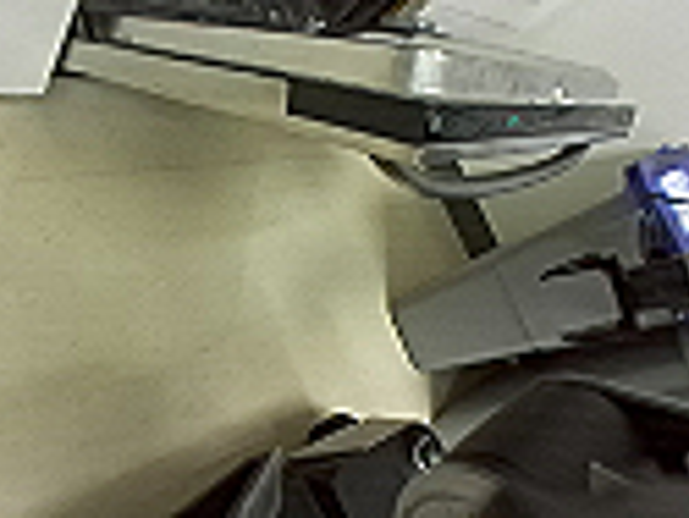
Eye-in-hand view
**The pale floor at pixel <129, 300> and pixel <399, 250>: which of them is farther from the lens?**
Pixel <399, 250> is more distant.

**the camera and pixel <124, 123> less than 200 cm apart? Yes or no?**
Yes

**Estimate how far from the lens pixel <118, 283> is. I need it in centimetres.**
Close to 87.6 cm.

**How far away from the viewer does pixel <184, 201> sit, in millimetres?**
Approximately 1020 mm.

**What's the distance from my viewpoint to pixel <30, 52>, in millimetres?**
Close to 741 mm.

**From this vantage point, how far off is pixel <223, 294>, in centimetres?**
It's roughly 99.6 cm from the lens.

